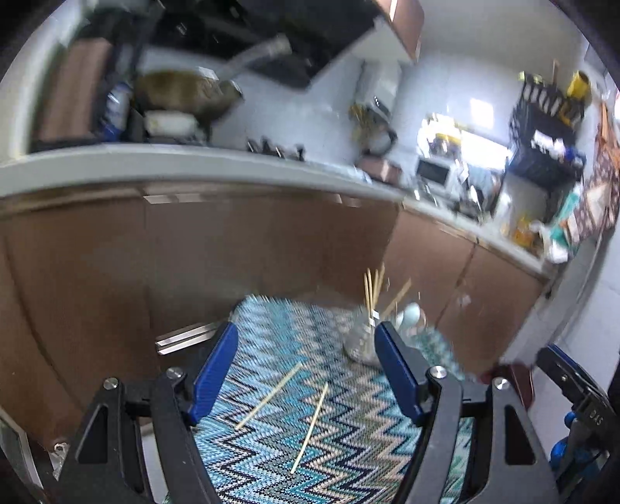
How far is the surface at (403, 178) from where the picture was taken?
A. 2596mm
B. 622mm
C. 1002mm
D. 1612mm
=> D. 1612mm
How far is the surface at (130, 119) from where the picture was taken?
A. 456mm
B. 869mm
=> A. 456mm
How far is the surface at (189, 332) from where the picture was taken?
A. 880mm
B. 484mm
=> B. 484mm
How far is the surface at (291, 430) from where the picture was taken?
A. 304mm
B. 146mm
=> A. 304mm
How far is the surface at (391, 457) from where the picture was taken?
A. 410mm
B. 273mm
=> B. 273mm
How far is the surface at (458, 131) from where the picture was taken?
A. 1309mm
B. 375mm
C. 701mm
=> A. 1309mm
